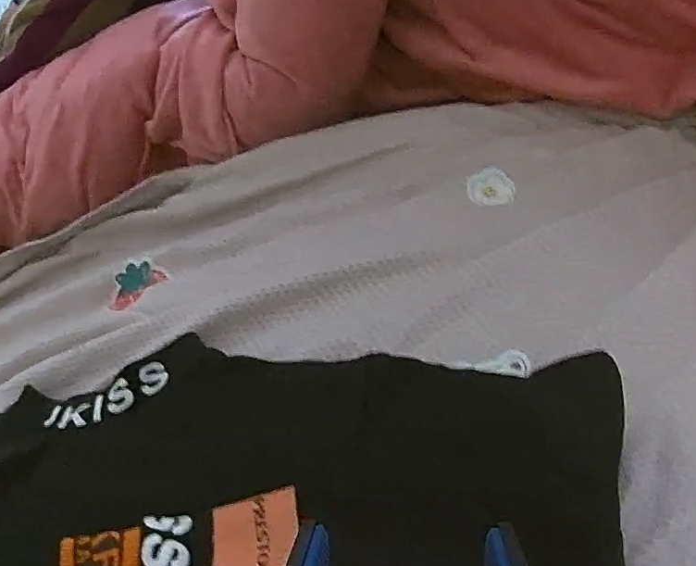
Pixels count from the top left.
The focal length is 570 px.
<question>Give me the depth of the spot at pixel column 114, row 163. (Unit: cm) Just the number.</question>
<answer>52.5</answer>
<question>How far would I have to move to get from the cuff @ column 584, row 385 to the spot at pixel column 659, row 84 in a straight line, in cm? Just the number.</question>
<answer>30.6</answer>
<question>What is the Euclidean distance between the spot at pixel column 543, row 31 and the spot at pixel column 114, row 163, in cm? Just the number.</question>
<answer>40.6</answer>
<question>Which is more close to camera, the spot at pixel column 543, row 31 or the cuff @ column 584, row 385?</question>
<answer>cuff @ column 584, row 385</answer>
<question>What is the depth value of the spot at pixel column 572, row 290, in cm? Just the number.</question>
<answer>29.0</answer>
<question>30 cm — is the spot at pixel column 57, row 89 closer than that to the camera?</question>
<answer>No.</answer>
